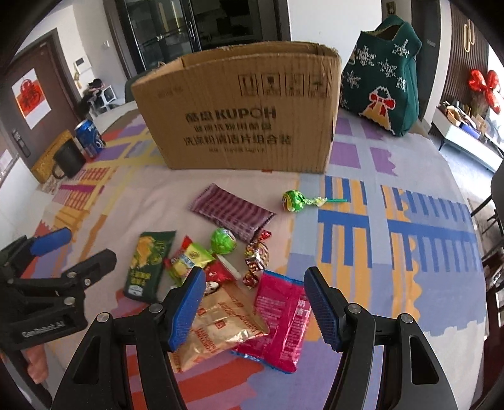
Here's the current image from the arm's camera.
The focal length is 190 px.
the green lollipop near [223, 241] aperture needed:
2.4cm
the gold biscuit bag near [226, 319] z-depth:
12.6cm
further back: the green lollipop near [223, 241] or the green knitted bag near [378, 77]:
the green knitted bag
